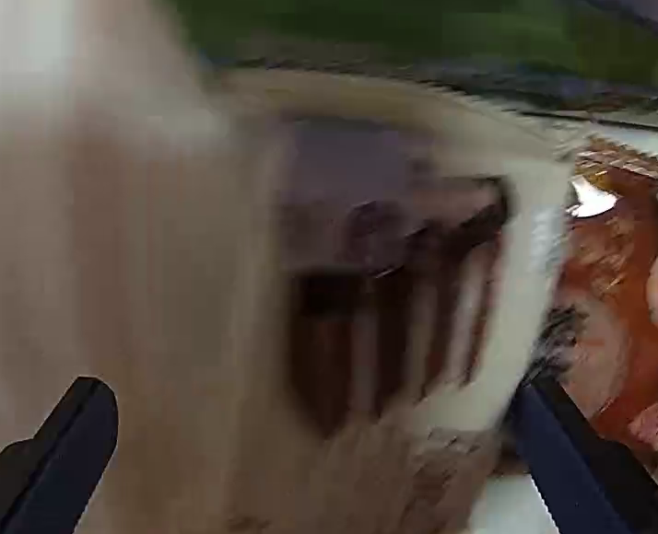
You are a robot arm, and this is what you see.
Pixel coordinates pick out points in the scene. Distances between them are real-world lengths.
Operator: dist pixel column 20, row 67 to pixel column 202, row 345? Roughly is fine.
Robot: approx 7 cm
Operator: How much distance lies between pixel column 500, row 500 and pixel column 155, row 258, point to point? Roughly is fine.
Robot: Straight line: 10 cm.
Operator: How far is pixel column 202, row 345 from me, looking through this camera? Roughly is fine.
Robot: Its depth is about 12 cm.
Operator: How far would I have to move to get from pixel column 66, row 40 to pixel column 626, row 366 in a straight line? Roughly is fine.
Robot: About 15 cm.
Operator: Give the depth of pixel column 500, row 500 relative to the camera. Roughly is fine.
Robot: Estimated at 13 cm.
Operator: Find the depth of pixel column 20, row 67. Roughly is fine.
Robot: It's 11 cm away.
